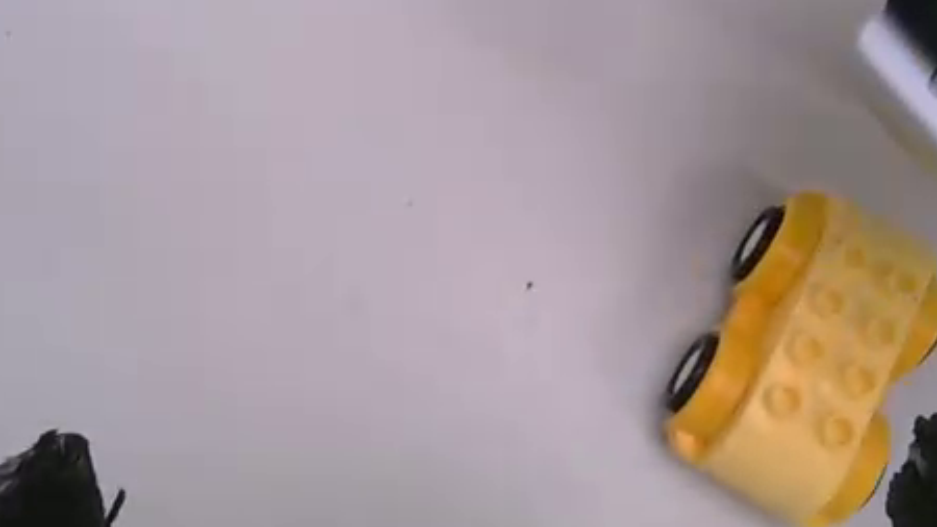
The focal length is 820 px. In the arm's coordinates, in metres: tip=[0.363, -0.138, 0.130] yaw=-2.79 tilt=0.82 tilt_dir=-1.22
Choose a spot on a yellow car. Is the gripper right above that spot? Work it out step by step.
Yellow car: pixel (842, 305)
Where the gripper would land: (493, 495)
Error right in the picture: about 0.100 m
Error up in the picture: about 0.050 m
Picture right, in the arm's axes = (cos(yaw), sin(yaw)) = (cos(-2.79), sin(-2.79)) = (-0.939, -0.344)
Picture up, in the arm's axes = (-sin(yaw), cos(yaw)) = (0.344, -0.939)
Move = error right * picture right + error up * picture up = 0.100 * (-0.939, -0.344) + 0.050 * (0.344, -0.939) = (-0.077, -0.081) m
New position = tip + move = (0.363, -0.138) + (-0.077, -0.081) = (0.286, -0.219) m
Length of the move = sqrt((-0.077)^2 + (-0.081)^2) = 0.112 m
Lined up (within 0.02 m)? 0.112 >= 0.02, so no
